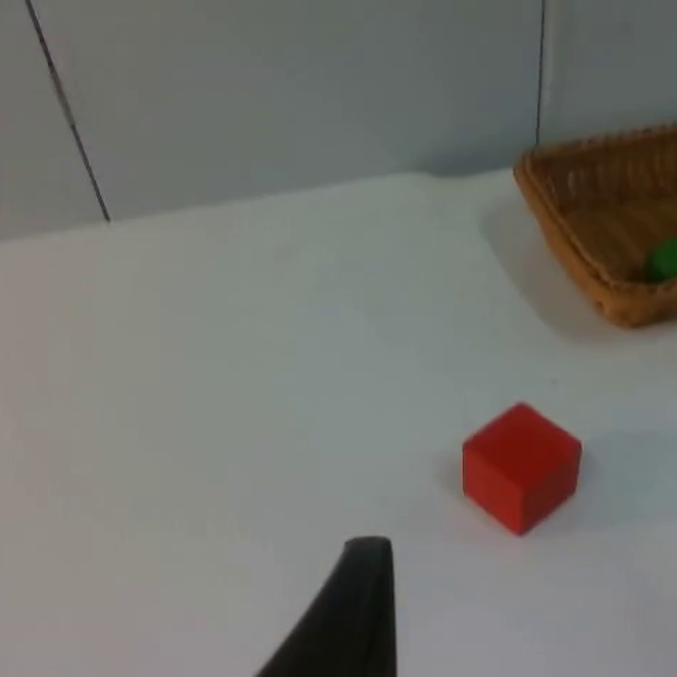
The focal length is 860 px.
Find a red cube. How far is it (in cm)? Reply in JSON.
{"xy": [519, 461], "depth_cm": 47.6}
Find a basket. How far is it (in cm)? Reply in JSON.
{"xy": [611, 196], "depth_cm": 71.0}
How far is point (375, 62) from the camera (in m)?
0.728
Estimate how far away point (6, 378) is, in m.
0.613
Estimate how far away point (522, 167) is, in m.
0.669
